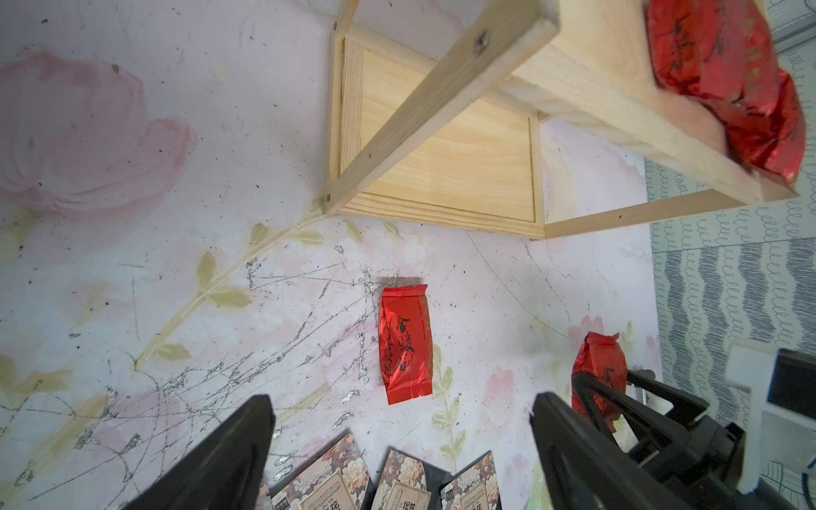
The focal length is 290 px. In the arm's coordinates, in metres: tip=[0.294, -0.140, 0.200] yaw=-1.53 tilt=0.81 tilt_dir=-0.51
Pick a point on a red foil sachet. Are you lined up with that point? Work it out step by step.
Red foil sachet: at (602, 360)
Where the gripper would land if it went straight down: (303, 347)
Offset right in the image ≈ 0.249 m
Offset up in the image ≈ -0.013 m
Image right, in the arm's axes = (cos(yaw), sin(yaw)) = (cos(-1.53), sin(-1.53)) = (0.041, -0.999)
Image up, in the arm's axes = (-sin(yaw), cos(yaw)) = (0.999, 0.041)
Move = offset right × image right + offset up × image up = 0.249 × (0.041, -0.999) + (-0.013) × (0.999, 0.041) = (-0.003, -0.249) m
Goal = tip + move = (0.294, -0.140) + (-0.003, -0.249) = (0.291, -0.389) m
Distance to move = √((-0.003)² + (-0.249)²) = 0.249 m
Lined up (within 0.02 m)? 0.249 ≥ 0.02, so no
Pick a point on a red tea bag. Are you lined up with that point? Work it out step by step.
Red tea bag: at (406, 344)
Where the gripper would land if it went straight down: (303, 347)
Offset right in the image ≈ 0.090 m
Offset up in the image ≈ 0.000 m
Image right, in the arm's axes = (cos(yaw), sin(yaw)) = (cos(-1.53), sin(-1.53)) = (0.041, -0.999)
Image up, in the arm's axes = (-sin(yaw), cos(yaw)) = (0.999, 0.041)
Move = offset right × image right + offset up × image up = 0.090 × (0.041, -0.999) + 0.000 × (0.999, 0.041) = (0.004, -0.090) m
Goal = tip + move = (0.294, -0.140) + (0.004, -0.090) = (0.298, -0.230) m
Distance to move = √(0.004² + (-0.090)²) = 0.090 m
Lined up (within 0.02 m)? 0.090 ≥ 0.02, so no
